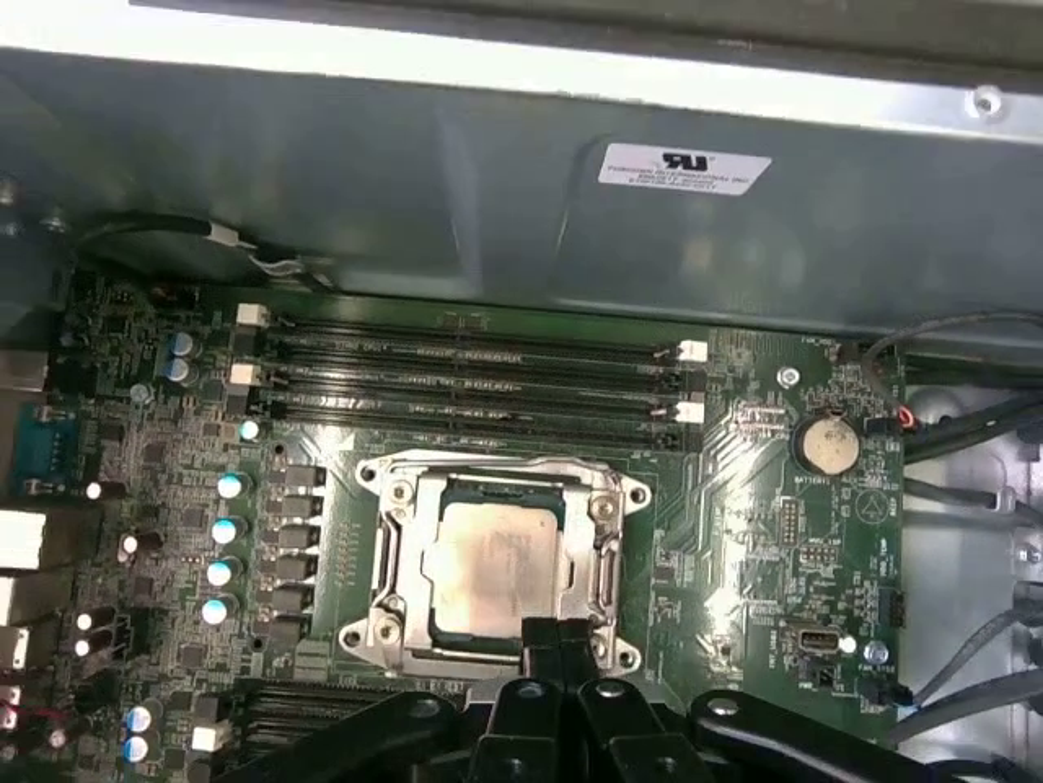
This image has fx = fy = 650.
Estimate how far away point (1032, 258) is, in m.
0.15
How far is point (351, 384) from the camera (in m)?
0.23
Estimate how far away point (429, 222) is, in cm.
16.6
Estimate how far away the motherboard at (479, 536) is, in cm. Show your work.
True size ≈ 27.9 cm
Edge pixels: (99, 528), (899, 546)
Size in pixels = sqrt((899 - 99)^2 + (546 - 528)^2) = 800 px
Distance from the camera = focal length * true size / size in pixels = 650 * 27.9 / 800 = 22.7 cm
